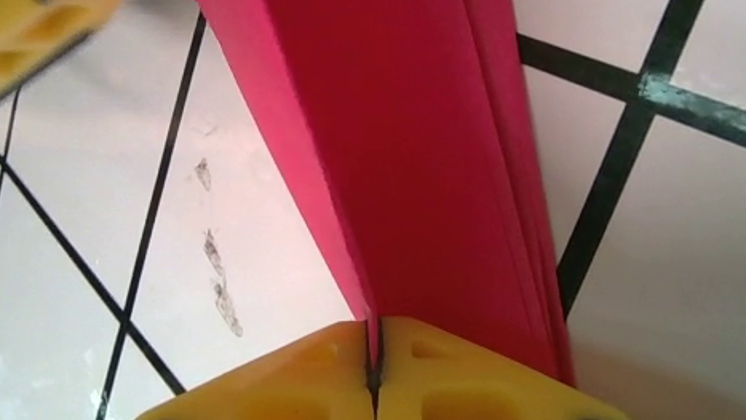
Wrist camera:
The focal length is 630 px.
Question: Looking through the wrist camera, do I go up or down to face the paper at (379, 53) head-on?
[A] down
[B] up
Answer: B

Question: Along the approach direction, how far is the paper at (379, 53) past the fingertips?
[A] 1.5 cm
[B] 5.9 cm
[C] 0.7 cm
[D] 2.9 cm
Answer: D

